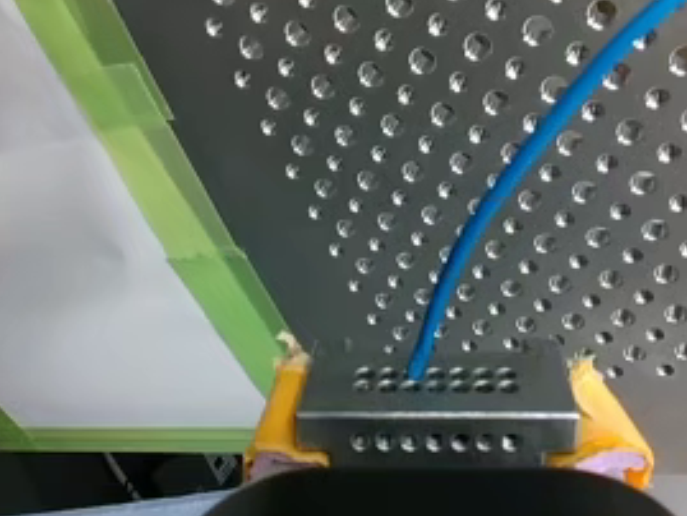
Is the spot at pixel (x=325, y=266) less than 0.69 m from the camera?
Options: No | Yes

Yes

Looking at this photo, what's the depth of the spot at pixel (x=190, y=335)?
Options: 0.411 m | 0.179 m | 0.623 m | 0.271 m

0.411 m

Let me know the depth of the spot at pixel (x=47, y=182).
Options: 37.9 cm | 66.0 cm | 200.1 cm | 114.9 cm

37.9 cm

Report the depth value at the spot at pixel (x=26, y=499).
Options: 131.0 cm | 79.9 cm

79.9 cm

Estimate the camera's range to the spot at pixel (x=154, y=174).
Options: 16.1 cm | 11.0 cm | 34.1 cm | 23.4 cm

34.1 cm

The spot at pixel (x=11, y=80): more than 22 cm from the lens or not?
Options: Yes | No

Yes

